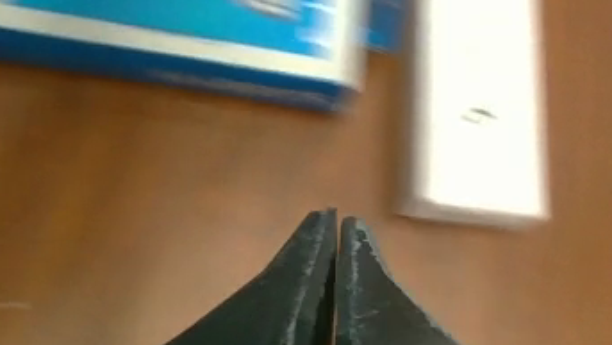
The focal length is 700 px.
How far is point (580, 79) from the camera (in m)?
0.388
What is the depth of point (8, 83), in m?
0.304
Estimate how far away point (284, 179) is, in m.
0.322
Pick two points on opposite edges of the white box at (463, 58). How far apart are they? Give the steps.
Physical span ≈ 6.4 cm
Opposite edges: (412, 56), (540, 62)
Span in the image = √((540 − 412)² + (62 − 56)²) = 128 px
